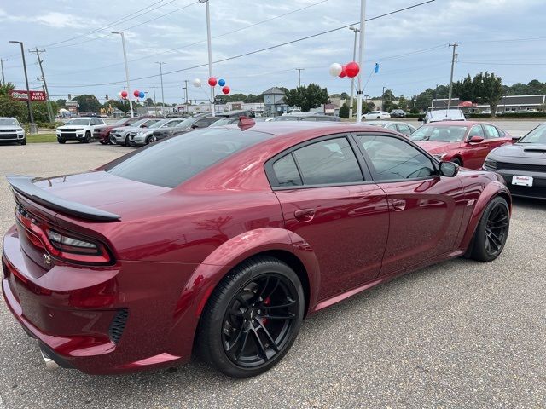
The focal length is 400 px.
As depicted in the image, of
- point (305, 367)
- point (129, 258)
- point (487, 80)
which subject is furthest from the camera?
point (487, 80)

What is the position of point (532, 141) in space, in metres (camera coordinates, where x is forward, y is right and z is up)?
(7.46, 4.86, 1.17)

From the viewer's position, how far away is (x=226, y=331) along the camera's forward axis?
2.33m

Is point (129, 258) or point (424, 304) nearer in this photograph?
point (129, 258)

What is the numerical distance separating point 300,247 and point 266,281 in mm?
298

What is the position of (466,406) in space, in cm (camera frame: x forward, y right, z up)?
(217, 105, -110)

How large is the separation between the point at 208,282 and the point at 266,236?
43cm

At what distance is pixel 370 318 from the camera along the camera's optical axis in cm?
308

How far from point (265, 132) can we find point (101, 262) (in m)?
1.48

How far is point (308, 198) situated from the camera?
254 centimetres

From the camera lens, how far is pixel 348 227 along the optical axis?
2734 mm

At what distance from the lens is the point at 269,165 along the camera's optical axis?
8.30 feet

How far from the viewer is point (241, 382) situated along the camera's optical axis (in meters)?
2.36

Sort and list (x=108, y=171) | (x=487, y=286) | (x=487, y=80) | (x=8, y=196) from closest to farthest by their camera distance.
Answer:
(x=108, y=171) < (x=487, y=286) < (x=8, y=196) < (x=487, y=80)

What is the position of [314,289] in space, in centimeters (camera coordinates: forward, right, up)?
(263, 27, -56)

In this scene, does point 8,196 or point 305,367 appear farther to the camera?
point 8,196

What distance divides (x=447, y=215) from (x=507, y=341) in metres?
1.14

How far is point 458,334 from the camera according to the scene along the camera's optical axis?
2.87m

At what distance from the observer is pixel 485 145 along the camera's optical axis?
9.55 metres

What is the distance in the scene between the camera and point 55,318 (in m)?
1.88

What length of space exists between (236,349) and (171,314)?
20.4 inches

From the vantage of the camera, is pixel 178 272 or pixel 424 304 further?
pixel 424 304

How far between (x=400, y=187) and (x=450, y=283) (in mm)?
1218
